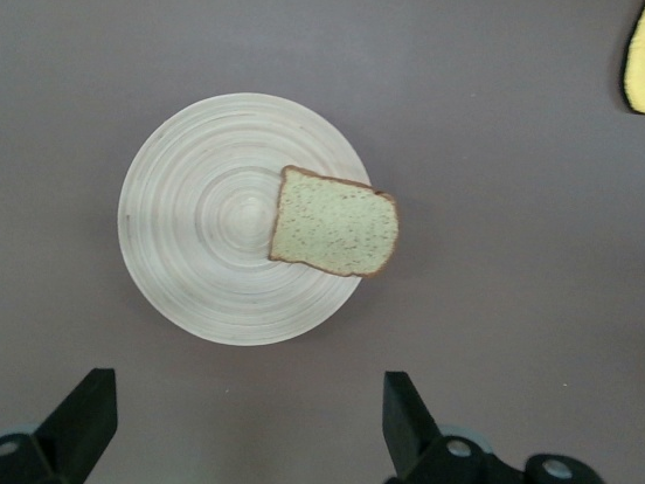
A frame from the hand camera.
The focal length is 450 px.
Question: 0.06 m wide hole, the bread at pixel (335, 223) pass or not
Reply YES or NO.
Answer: NO

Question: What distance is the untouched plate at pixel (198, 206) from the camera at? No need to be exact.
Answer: The camera is 55 cm from the untouched plate at pixel (198, 206).

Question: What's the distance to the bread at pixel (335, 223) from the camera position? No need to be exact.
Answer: About 52 cm.

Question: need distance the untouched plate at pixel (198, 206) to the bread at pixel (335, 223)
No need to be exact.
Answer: I get 17 cm.

